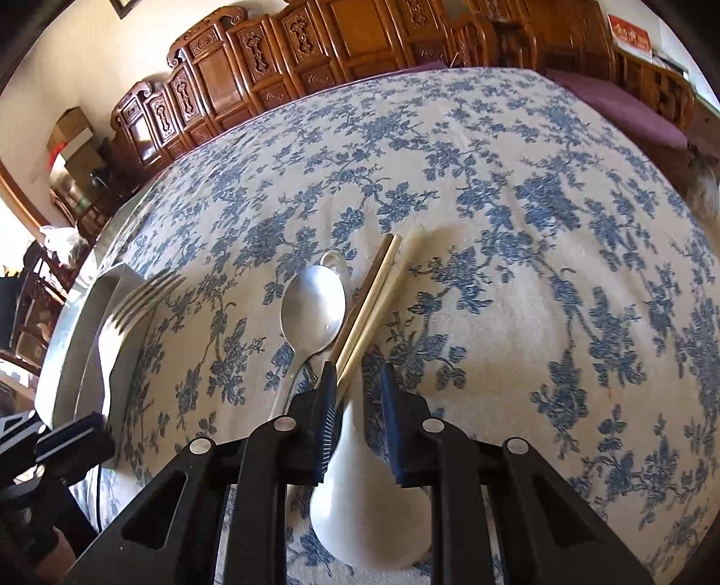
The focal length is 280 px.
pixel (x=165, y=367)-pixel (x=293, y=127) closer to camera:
Pixel (x=165, y=367)
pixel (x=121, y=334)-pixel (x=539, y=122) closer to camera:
Pixel (x=121, y=334)
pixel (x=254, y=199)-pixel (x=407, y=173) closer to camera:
Pixel (x=407, y=173)
